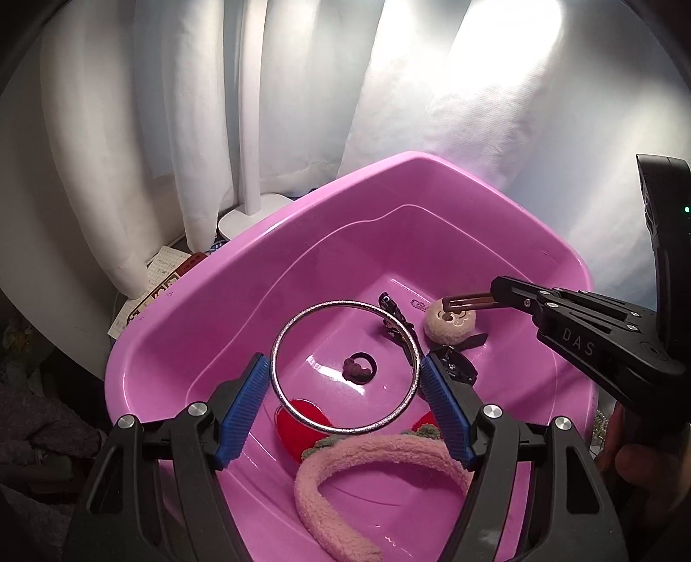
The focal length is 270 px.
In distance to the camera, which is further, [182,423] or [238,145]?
[238,145]

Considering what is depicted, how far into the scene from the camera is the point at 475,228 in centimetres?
27.7

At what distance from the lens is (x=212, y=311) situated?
13.9cm

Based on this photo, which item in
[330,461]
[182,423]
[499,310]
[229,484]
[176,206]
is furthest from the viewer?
[176,206]

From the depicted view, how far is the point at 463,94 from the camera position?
7.82 inches

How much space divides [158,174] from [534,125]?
0.473 meters

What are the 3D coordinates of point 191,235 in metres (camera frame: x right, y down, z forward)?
(-0.231, -0.080, 0.341)

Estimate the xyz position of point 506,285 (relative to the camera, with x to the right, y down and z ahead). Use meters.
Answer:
(0.112, -0.002, 0.161)

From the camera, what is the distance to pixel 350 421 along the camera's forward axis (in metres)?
0.261

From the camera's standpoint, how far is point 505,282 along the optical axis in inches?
6.38

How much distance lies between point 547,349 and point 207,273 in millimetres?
291

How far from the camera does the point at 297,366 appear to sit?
287mm

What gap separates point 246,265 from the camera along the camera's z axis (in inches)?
5.82

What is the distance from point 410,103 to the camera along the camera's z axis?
29.6 centimetres

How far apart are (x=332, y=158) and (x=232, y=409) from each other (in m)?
0.473

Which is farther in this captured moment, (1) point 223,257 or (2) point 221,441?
(1) point 223,257

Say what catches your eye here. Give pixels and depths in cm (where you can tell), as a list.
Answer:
- dark ring (361, 367)
- clip (469, 300): 19.4 cm
- silver bangle (302, 317)
- pink tub (415, 173): 26.5 cm
- black chain (386, 304)

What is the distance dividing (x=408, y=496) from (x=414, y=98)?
19.30 inches
